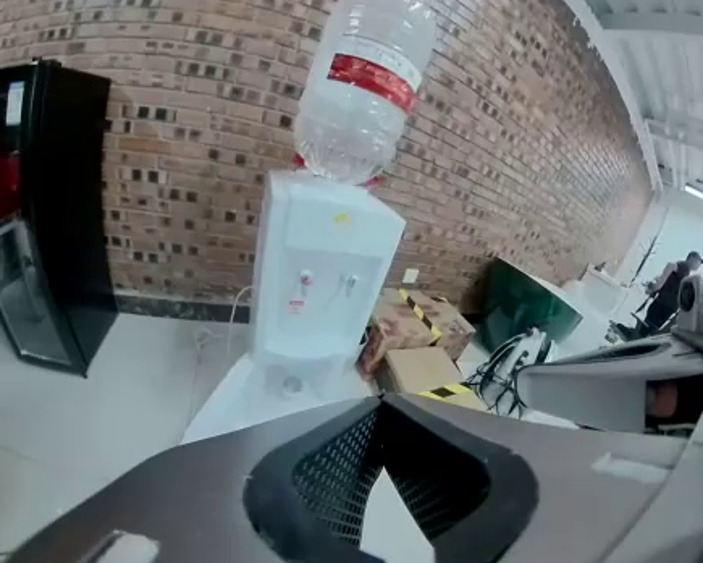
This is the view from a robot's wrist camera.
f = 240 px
[request] The spot at (459, 366) farther than the spot at (361, 104) by? Use a full sentence.
[reply] Seen from the camera, the spot at (459, 366) lies further off than the spot at (361, 104) by about 93.4 cm.
[request] How far off is the spot at (391, 246) from whoever took this picture? Use a full sentence.
[reply] The spot at (391, 246) lies at roughly 53.5 cm from the camera.
[request] What's the camera's distance to the spot at (354, 198)? Use a full sentence.
[reply] The distance between the lens and the spot at (354, 198) is 48.2 cm.
